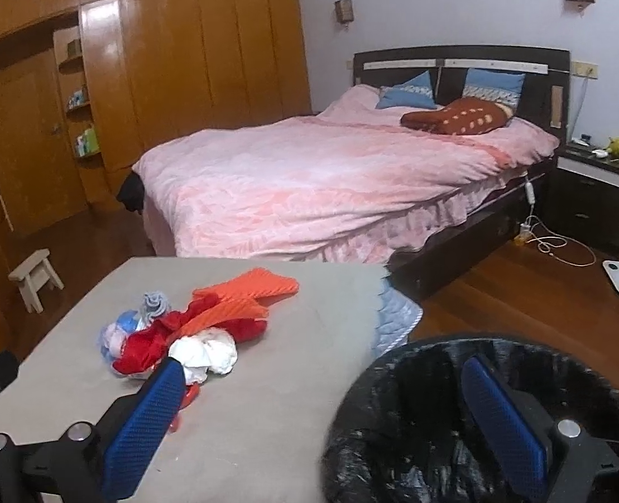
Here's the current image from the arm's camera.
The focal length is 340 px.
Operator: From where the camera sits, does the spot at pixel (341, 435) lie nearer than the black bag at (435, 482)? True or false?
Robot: True.
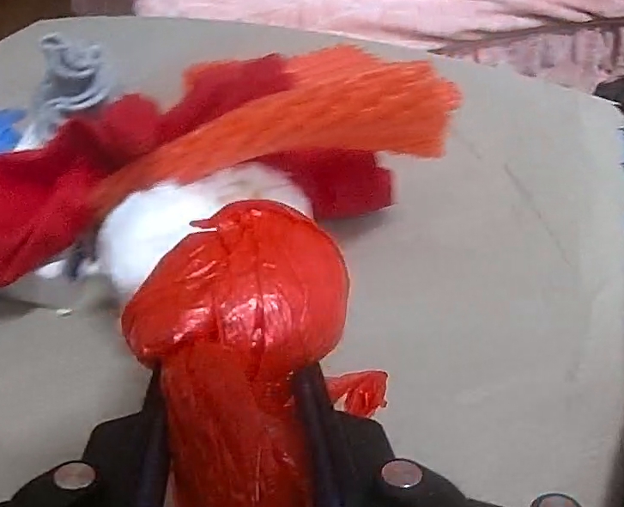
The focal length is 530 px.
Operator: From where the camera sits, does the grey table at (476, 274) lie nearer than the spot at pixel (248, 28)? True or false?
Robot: True.
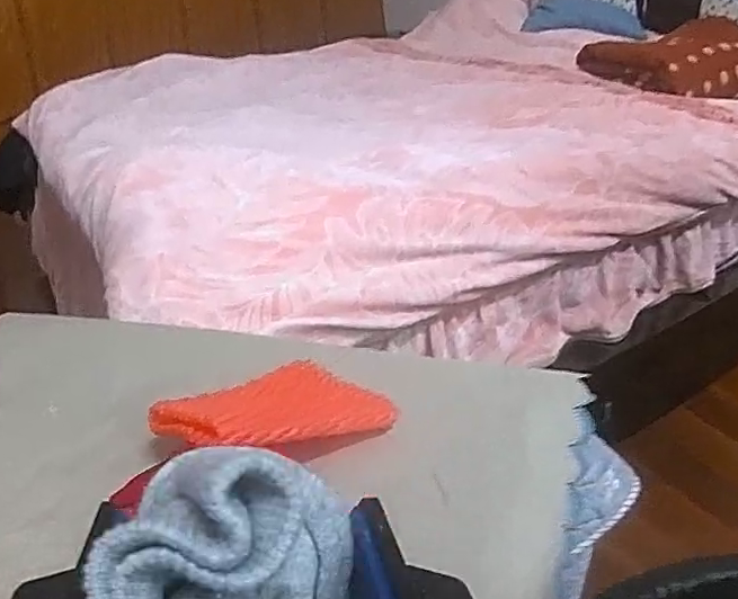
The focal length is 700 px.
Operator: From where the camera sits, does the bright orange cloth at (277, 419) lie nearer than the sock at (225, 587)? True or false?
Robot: False.
